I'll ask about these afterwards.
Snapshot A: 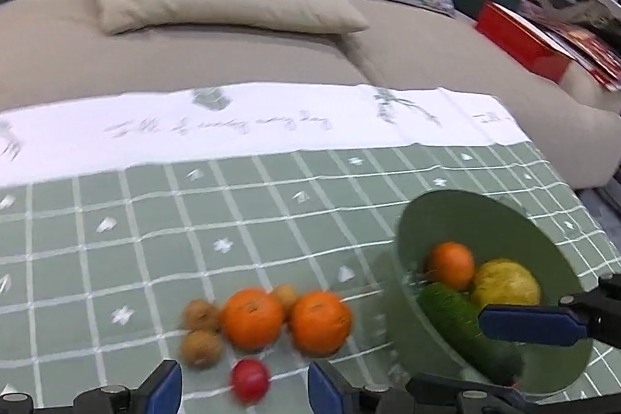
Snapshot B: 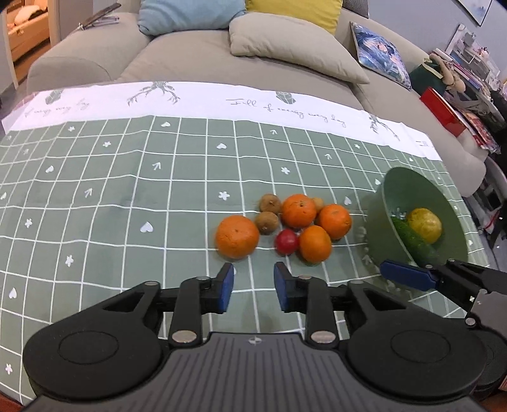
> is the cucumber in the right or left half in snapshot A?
Right.
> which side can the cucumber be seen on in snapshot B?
Right.
